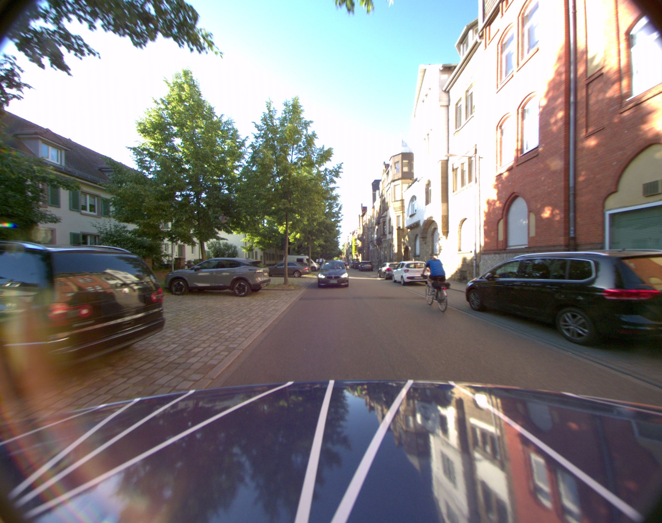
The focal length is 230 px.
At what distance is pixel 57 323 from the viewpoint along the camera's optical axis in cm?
254

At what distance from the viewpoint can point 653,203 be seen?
18.9 ft

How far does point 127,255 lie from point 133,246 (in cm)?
125

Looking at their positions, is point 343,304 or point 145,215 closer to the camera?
point 343,304

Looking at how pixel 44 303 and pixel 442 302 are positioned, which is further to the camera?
pixel 442 302

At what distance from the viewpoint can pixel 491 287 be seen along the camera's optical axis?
608 cm

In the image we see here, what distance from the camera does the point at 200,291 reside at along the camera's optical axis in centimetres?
964

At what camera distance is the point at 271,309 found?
314 inches

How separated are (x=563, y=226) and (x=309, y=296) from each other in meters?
9.67

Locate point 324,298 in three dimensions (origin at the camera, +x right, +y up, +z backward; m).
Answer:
(-0.35, -1.50, -10.27)

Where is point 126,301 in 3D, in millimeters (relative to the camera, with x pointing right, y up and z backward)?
(-2925, -532, -3299)

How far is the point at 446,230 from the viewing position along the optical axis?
52.8 feet

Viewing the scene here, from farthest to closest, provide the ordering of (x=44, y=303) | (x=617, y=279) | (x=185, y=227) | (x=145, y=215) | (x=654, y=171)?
1. (x=145, y=215)
2. (x=185, y=227)
3. (x=654, y=171)
4. (x=617, y=279)
5. (x=44, y=303)

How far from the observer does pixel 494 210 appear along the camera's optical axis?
1105 centimetres

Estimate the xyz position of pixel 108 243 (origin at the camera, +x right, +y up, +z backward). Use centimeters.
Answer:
(-1336, 125, -1389)

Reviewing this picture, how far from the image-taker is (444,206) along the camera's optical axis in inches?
634

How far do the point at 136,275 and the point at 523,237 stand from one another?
1257 centimetres

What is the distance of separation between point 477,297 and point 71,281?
8432mm

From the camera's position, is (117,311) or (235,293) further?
(235,293)

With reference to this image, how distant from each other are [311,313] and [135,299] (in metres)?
4.70

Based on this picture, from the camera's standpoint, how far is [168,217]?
12.1 metres

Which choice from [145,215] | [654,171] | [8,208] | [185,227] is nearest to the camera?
[654,171]

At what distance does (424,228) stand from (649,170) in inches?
537
